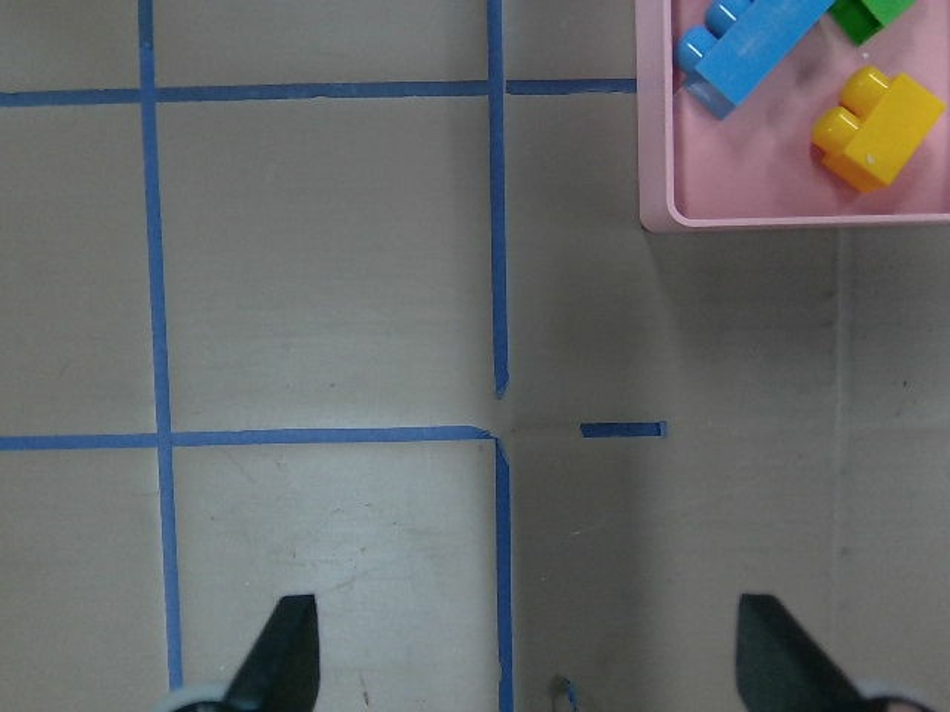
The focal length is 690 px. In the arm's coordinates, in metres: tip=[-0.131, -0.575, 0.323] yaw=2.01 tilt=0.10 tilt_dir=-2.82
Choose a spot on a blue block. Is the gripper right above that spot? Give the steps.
Blue block: pixel (728, 55)
Spot straight below the gripper: (496, 431)
Error right in the image ≈ 0.152 m
Error up in the image ≈ 0.242 m
Image right, in the arm's axes = (cos(yaw), sin(yaw)) = (cos(2.01), sin(2.01)) = (-0.425, 0.905)
Image up, in the arm's axes = (-sin(yaw), cos(yaw)) = (-0.905, -0.425)
Move = error right × image right + error up × image up = 0.152 × (-0.425, 0.905) + 0.242 × (-0.905, -0.425) = (-0.284, 0.035) m
New position = tip + move = (-0.131, -0.575) + (-0.284, 0.035) = (-0.415, -0.540) m
Length of the move = √((-0.284)² + 0.035²) = 0.286 m
Lined up (within 0.02 m)? 0.286 ≥ 0.02, so no
